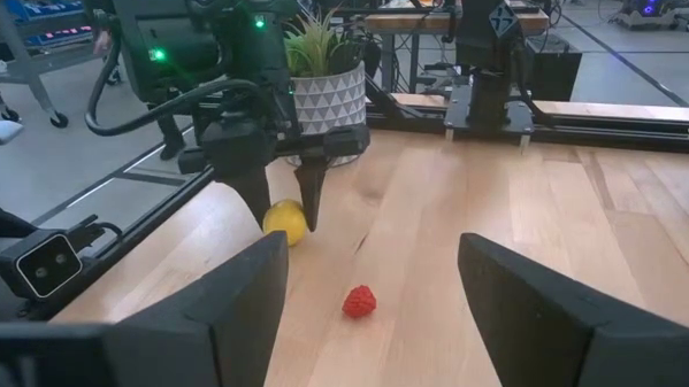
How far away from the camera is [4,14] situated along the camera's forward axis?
2.85 metres

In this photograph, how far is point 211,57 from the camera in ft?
0.96

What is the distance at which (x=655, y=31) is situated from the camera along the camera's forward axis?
475.5 cm

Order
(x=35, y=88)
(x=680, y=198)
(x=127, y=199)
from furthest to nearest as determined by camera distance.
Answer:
1. (x=35, y=88)
2. (x=127, y=199)
3. (x=680, y=198)

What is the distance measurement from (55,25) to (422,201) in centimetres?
445.2

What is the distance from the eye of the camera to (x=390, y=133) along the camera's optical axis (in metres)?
0.60

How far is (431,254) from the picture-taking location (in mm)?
361

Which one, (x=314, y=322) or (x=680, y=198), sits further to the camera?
(x=680, y=198)

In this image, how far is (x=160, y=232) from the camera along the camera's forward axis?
1.350 ft

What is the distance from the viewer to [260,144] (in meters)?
0.28

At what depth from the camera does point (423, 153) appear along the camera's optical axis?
54.3 cm

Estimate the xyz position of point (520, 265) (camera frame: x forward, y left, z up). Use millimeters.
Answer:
(82, -38, -16)

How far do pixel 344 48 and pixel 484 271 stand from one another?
17.00 inches

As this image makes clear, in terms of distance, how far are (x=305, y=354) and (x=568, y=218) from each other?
1.010 feet

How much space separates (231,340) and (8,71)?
13.941ft

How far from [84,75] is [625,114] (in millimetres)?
5390

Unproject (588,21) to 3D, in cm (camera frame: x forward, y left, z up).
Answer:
(506.2, -332.0, 234.7)

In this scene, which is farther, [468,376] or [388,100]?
[388,100]

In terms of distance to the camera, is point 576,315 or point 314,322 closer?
point 576,315

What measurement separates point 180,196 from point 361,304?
0.951ft

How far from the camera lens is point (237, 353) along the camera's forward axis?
6.7 cm

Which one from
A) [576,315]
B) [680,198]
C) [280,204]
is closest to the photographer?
[576,315]

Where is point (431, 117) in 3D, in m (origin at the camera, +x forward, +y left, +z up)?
(0.591, -0.138, 0.120)
